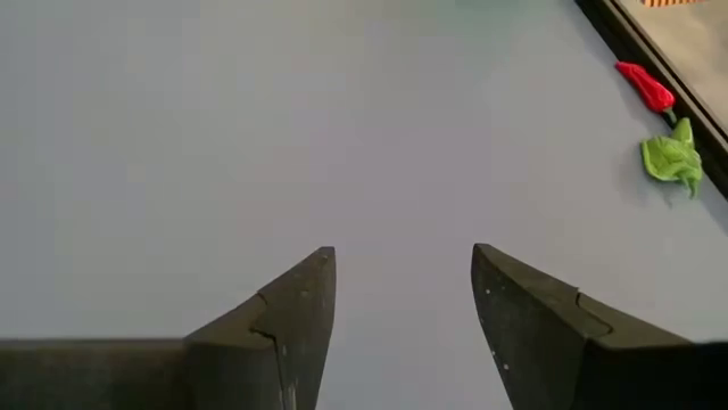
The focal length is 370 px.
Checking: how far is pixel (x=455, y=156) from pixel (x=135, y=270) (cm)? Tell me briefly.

About 18.6 cm apart.

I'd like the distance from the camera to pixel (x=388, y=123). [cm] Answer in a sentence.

That's 23.6 cm.

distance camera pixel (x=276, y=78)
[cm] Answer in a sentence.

I'd say 23.5 cm.

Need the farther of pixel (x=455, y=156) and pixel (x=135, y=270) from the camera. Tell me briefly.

Looks like pixel (x=455, y=156).

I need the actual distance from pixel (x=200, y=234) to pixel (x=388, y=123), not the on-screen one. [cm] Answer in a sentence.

I'd say 12.8 cm.

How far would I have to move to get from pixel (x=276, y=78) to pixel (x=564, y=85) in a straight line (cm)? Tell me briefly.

approx 21.9 cm

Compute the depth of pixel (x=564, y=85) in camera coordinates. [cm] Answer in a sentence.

That's 28.7 cm.

